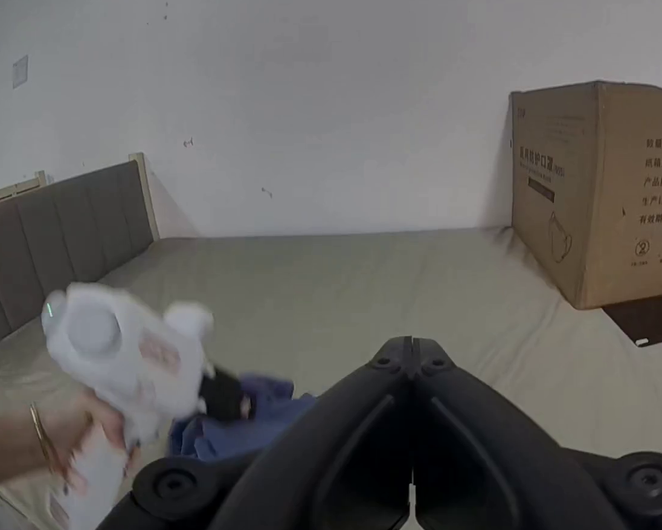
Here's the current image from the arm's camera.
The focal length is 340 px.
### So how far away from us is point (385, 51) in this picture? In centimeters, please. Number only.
100.3

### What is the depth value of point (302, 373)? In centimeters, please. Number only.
61.4

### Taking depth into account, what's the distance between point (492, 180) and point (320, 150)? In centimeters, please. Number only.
64.0

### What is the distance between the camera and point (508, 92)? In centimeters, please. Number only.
96.4

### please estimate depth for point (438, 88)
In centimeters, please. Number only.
101.8

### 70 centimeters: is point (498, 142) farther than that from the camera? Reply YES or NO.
YES

